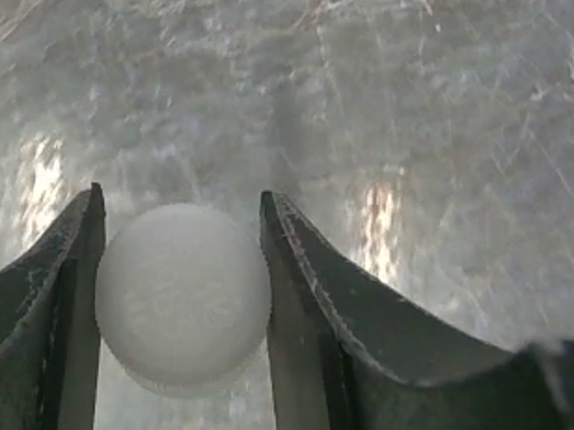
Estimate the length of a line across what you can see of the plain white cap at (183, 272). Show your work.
Physical span ≈ 3.8 cm
Edge pixels: (183, 203), (183, 393)
Span in the image = 393 - 203 = 190 px
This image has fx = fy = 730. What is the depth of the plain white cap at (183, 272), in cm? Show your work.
Depth = focal length · physical span / span in the image = 730 · 3.8 / 190 = 14.6 cm
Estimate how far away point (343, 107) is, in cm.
23.7
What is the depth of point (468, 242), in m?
0.232
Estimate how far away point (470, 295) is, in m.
0.231
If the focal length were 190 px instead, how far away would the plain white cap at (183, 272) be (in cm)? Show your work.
Depth = focal length · physical span / span in the image = 190 · 3.8 / 190 = 3.8 cm
